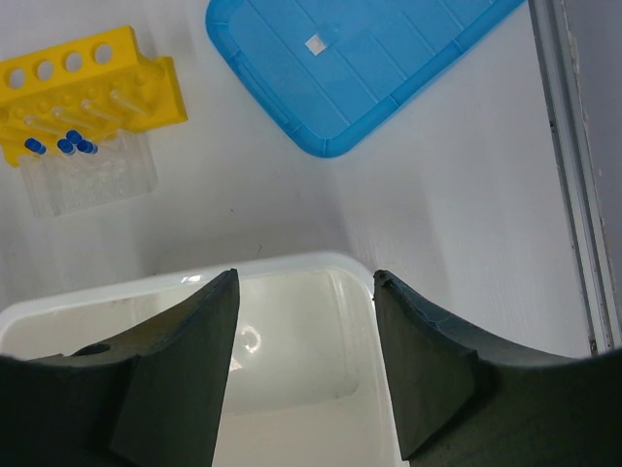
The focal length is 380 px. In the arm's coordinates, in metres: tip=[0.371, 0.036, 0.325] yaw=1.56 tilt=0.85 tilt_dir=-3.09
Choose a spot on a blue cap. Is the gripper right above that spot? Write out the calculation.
Blue cap: pixel (74, 136)
Spot straight below the gripper: (320, 250)
Offset right in the image ≈ -0.259 m
Offset up in the image ≈ 0.108 m
Image right, in the arm's axes = (cos(yaw), sin(yaw)) = (cos(1.56), sin(1.56)) = (0.011, 1.000)
Image up, in the arm's axes = (-sin(yaw), cos(yaw)) = (-1.000, 0.011)
Move = offset right × image right + offset up × image up = -0.259 × (0.011, 1.000) + 0.108 × (-1.000, 0.011) = (-0.111, -0.258) m
Target = tip + move = (0.371, 0.036) + (-0.111, -0.258) = (0.260, -0.222) m
Length of the move = √((-0.111)² + (-0.258)²) = 0.281 m
Lined up (within 0.02 m)? 0.281 ≥ 0.02, so no
